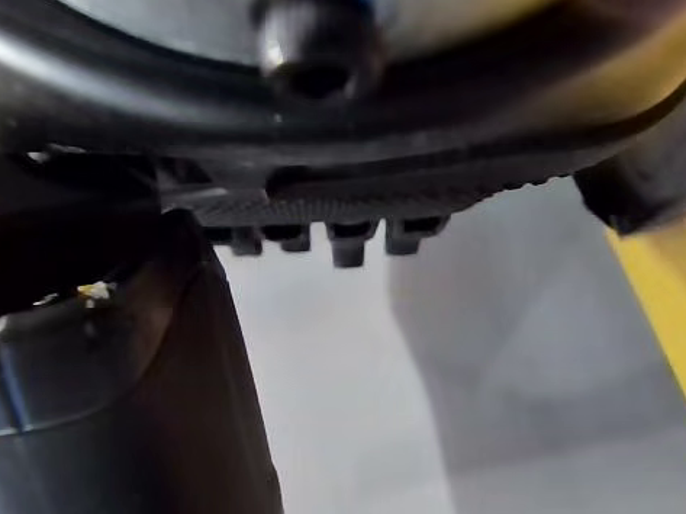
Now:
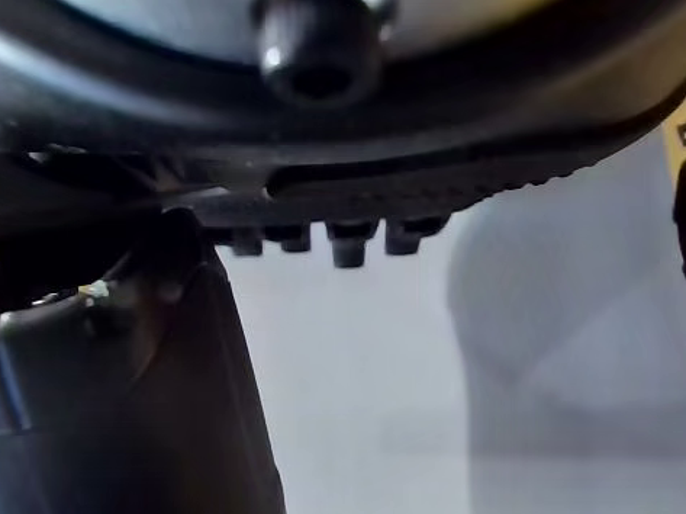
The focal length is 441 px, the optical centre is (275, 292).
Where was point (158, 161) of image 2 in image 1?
on the gripper
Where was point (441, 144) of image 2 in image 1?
on the gripper
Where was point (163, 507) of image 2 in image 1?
on the gripper
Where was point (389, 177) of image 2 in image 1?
on the gripper
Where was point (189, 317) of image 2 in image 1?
on the gripper
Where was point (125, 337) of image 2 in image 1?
on the gripper
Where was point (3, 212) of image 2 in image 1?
on the gripper
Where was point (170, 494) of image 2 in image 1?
on the gripper
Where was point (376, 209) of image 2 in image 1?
on the gripper
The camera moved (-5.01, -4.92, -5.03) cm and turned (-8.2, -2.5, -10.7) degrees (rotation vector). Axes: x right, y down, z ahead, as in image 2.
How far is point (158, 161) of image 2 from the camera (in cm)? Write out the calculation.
Same point in image 1: it moves with the camera, so can't triangulate
Depth by eye ≈ 6.1 cm
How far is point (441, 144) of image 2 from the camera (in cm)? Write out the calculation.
Same point in image 1: it moves with the camera, so can't triangulate
Depth by eye ≈ 6.0 cm
